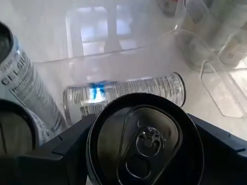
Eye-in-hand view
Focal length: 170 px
the soda can at 143,135 vs the spot at pixel 187,24, which is further away
the spot at pixel 187,24
Give me the range from the camera to the spot at pixel 226,152.
around 6.3 centimeters
Give me the range from the camera to the spot at pixel 154,76.
around 30.6 centimeters
When you look at this photo, can you tell me which of the two, the spot at pixel 215,14 or the spot at pixel 55,90, is positioned farther away from the camera that took it?
the spot at pixel 55,90
how far away is the spot at pixel 187,24 from the soda can at 143,135
around 29.0 centimeters
Which is closer to the camera if you compare the spot at pixel 168,23 and the spot at pixel 90,127?
the spot at pixel 90,127
